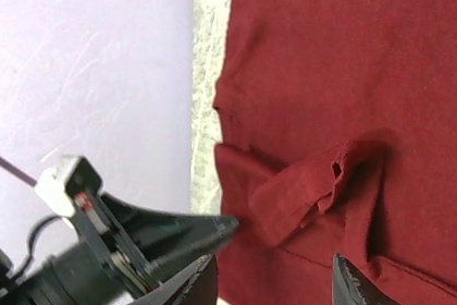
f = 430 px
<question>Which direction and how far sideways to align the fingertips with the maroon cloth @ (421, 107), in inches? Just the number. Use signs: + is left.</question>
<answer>-3</answer>
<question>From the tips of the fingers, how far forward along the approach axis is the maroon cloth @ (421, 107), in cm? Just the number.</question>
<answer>9</answer>
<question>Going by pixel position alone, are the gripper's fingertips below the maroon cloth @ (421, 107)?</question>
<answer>yes</answer>
